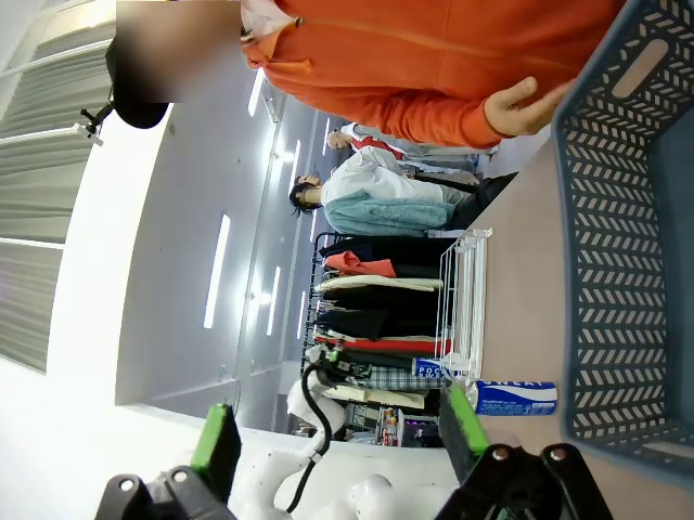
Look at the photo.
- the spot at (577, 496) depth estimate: 2.7 in.
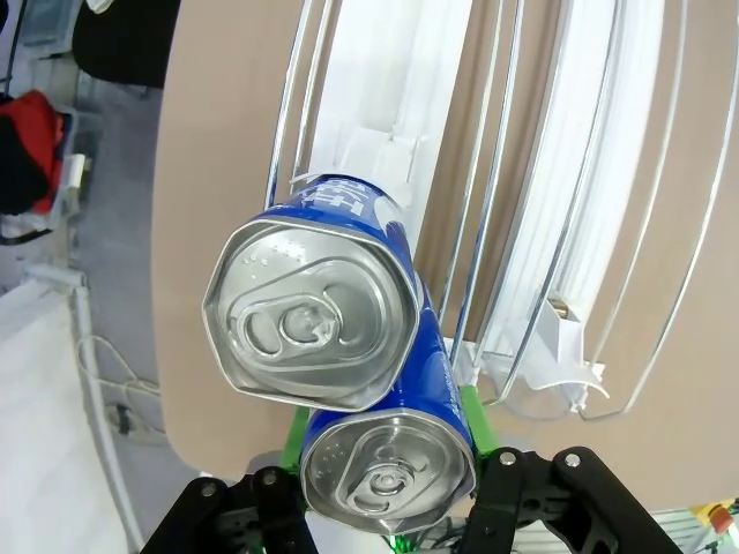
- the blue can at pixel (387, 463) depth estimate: 4.3 in.
